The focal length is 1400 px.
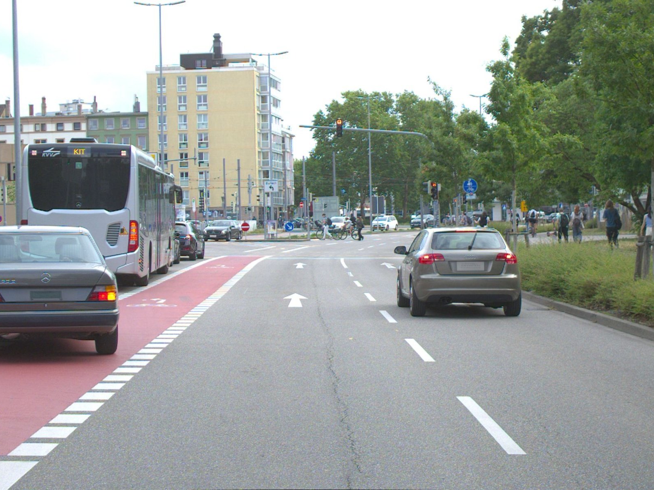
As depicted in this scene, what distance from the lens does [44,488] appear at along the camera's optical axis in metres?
7.91

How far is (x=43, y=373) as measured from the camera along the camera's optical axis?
13.7 meters

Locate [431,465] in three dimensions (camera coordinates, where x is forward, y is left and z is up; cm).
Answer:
(870, -65, -136)

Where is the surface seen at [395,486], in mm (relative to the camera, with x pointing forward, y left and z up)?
(8105, -398, -1388)

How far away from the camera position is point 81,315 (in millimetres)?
14278

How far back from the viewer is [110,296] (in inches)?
556

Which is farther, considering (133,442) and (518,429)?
(518,429)

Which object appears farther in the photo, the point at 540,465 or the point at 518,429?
the point at 518,429

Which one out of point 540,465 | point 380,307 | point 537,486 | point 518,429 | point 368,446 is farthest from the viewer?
point 380,307

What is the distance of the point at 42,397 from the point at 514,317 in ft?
37.6

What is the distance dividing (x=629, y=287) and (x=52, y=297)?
11.1m

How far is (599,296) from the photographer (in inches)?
923

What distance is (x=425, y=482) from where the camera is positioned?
26.7ft

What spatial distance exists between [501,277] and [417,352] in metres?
5.55

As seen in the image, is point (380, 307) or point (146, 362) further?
point (380, 307)

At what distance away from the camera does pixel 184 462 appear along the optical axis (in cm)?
878

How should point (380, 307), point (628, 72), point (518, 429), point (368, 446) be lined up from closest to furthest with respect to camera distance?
point (368, 446) < point (518, 429) < point (628, 72) < point (380, 307)

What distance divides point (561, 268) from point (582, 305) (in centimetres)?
202

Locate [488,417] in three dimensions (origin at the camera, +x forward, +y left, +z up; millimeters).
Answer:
(10804, -1243, -1320)

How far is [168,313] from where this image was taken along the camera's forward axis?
22.5 metres

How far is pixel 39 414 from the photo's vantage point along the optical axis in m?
10.9

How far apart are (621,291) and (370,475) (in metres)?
14.6

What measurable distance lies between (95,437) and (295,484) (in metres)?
2.17
